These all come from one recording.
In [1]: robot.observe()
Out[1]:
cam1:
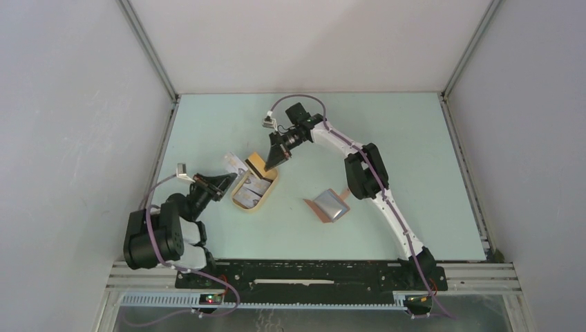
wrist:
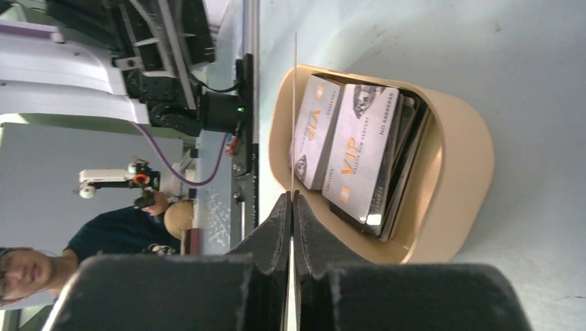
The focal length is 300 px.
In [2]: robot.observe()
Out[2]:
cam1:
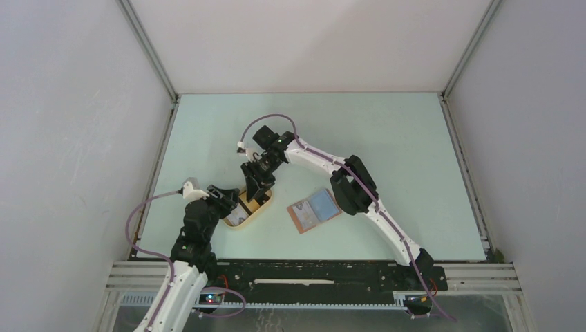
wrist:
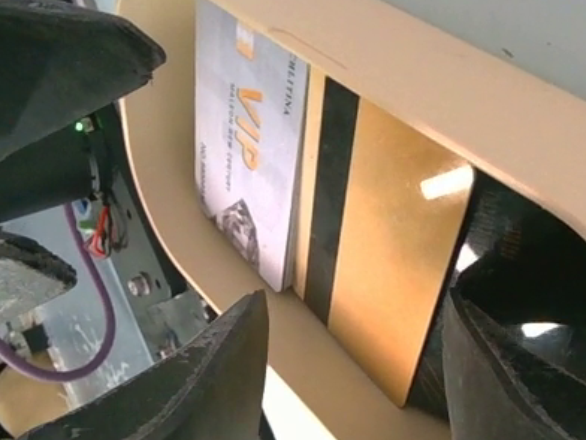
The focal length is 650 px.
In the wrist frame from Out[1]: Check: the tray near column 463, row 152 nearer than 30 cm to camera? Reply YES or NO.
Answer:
YES.
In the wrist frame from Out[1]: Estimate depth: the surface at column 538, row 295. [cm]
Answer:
Approx. 12.3 cm.
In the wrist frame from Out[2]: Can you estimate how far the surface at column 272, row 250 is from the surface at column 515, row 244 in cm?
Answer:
Approx. 8.9 cm.
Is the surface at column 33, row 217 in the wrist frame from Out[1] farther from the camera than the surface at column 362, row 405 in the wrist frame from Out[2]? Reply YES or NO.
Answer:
YES.
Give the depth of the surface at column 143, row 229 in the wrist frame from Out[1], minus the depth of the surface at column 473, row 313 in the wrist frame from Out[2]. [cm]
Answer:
103.4 cm.
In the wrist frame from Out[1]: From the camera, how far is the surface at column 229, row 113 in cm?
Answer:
Approx. 46.5 cm.
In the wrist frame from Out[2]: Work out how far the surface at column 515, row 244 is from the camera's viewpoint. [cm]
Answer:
Approx. 12.6 cm.
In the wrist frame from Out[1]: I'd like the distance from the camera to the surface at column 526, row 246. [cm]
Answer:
Approx. 12.8 cm.
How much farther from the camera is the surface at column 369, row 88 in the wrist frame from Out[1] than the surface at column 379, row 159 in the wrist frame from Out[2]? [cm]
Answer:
4.3 cm.
